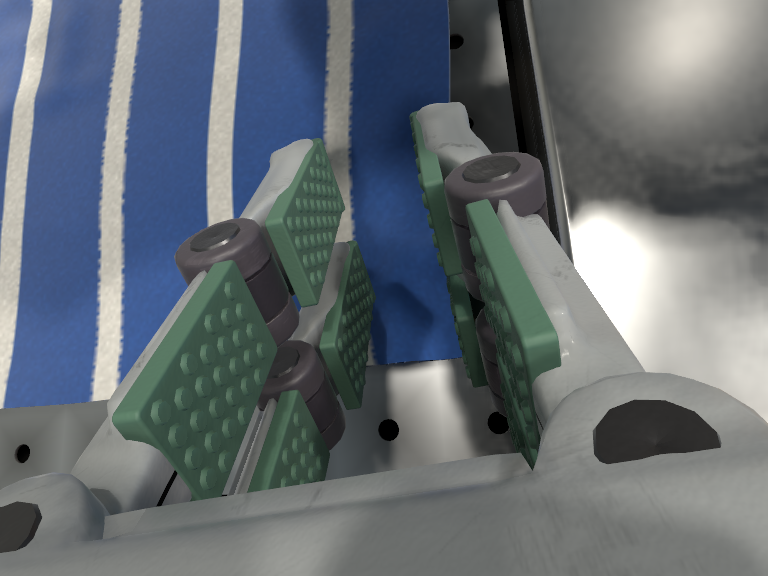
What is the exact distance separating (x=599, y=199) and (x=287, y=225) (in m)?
0.095

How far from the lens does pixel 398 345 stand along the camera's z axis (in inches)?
6.87

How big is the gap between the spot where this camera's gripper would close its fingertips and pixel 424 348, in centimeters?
5.7

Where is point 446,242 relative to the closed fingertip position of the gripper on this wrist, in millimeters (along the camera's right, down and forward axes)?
(10, 2, -32)

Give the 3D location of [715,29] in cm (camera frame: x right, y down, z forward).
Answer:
(9.6, -7.5, 15.3)

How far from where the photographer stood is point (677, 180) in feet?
0.475

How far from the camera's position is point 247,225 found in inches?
3.68

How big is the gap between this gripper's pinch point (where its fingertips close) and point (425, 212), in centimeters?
6.1

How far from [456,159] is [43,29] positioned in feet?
0.840

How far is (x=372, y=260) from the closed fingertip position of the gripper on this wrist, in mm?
58

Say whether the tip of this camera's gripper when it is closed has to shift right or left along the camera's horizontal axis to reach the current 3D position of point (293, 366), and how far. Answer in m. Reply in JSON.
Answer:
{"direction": "left", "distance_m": 0.020}

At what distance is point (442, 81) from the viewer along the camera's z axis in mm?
200

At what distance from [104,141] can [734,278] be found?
9.40 inches

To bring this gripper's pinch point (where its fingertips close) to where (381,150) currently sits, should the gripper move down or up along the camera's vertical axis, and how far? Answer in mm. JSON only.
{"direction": "up", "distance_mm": 41}

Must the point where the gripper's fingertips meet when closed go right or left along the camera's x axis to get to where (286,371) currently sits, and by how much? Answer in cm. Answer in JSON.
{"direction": "left", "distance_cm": 2.1}

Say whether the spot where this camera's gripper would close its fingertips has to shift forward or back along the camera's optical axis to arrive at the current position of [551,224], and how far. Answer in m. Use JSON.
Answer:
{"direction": "forward", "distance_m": 0.035}

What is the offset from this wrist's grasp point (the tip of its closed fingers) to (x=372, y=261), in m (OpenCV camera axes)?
(-0.006, 0.001, 0.057)

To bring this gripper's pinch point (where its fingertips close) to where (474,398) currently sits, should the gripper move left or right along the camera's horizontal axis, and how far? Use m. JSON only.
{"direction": "right", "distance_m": 0.028}

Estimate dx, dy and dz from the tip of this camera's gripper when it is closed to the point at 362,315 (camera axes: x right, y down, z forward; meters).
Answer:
(-0.007, 0.018, 0.010)

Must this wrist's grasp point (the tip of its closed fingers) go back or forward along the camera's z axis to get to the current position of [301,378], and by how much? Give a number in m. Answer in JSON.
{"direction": "back", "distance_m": 0.025}
